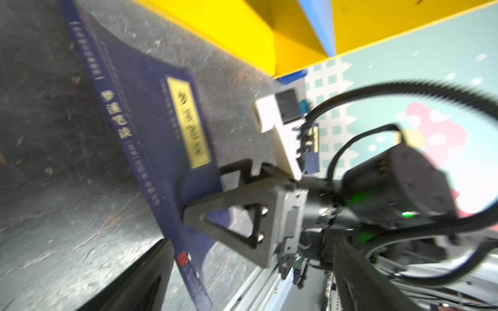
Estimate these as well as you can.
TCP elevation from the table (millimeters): 128
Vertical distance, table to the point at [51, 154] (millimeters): 0
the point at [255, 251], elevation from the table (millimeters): 102
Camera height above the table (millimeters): 186
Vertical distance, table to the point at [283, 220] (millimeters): 123
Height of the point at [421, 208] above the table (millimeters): 213
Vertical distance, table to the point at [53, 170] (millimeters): 0
